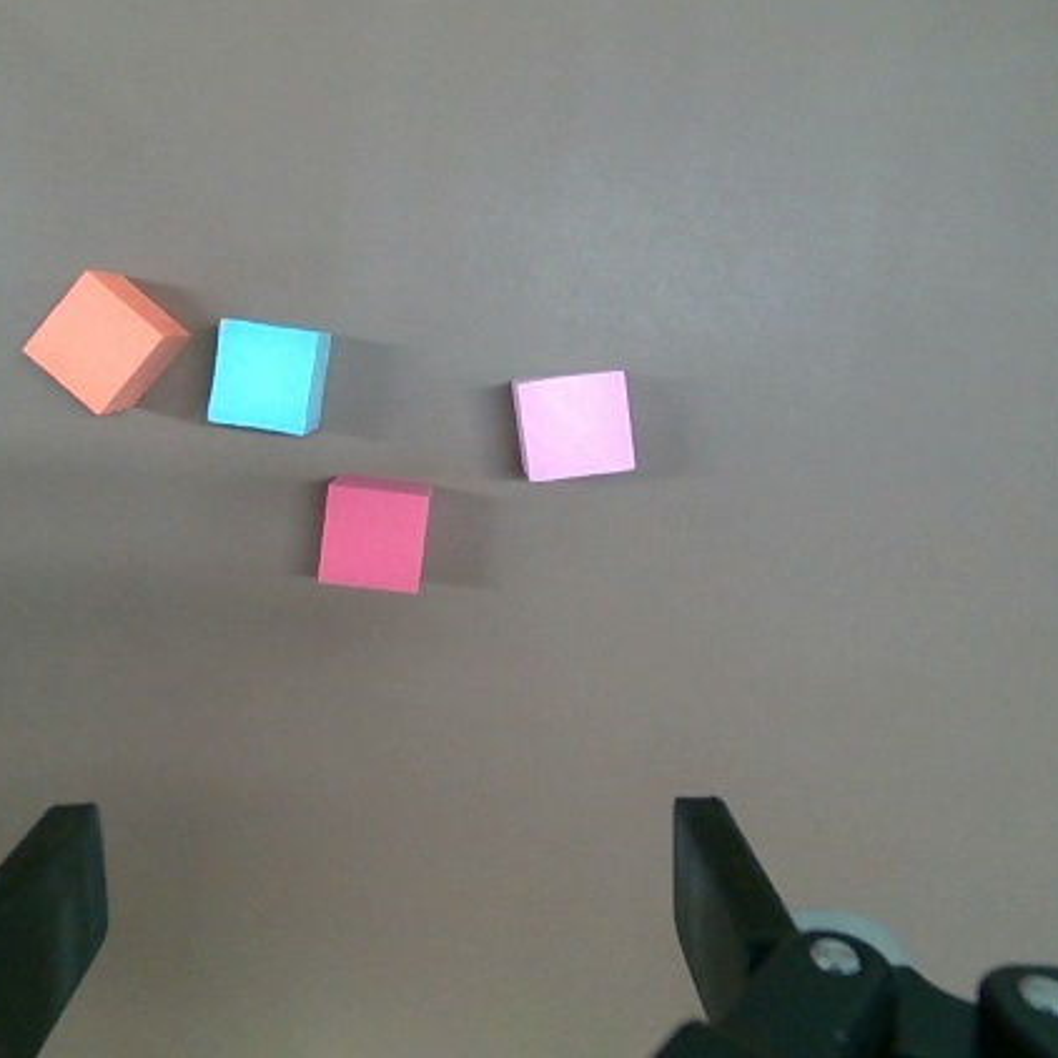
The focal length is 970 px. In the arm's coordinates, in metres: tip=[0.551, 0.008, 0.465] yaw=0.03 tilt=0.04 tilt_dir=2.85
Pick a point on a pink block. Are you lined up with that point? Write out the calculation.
Pink block: pixel (374, 537)
Where the gripper would land: (461, 478)
Offset right in the image ≈ -0.050 m
Offset up in the image ≈ -0.028 m
Image right, in the arm's axes = (cos(yaw), sin(yaw)) = (cos(0.03), sin(0.03)) = (1.000, 0.030)
Image up, in the arm's axes = (-sin(yaw), cos(yaw)) = (-0.030, 1.000)
Move = offset right · image right + offset up · image up = -0.050 · (1.000, 0.030) + (-0.028) · (-0.030, 1.000) = (-0.049, -0.030) m
New position = tip + move = (0.551, 0.008) + (-0.049, -0.030) = (0.502, -0.022) m
Distance to move = √((-0.049)² + (-0.030)²) = 0.057 m
Lined up (within 0.02 m)? 0.057 ≥ 0.02, so no
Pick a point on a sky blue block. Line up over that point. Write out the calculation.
Sky blue block: pixel (267, 367)
Where the gripper would land: (461, 478)
Offset right in the image ≈ -0.111 m
Offset up in the image ≈ 0.073 m
Image right, in the arm's axes = (cos(yaw), sin(yaw)) = (cos(0.03), sin(0.03)) = (1.000, 0.030)
Image up, in the arm's axes = (-sin(yaw), cos(yaw)) = (-0.030, 1.000)
Move = offset right · image right + offset up · image up = -0.111 · (1.000, 0.030) + 0.073 · (-0.030, 1.000) = (-0.113, 0.070) m
New position = tip + move = (0.551, 0.008) + (-0.113, 0.070) = (0.438, 0.078) m
Distance to move = √((-0.113)² + 0.070²) = 0.133 m
Lined up already (within 0.02 m)? 0.133 ≥ 0.02, so no
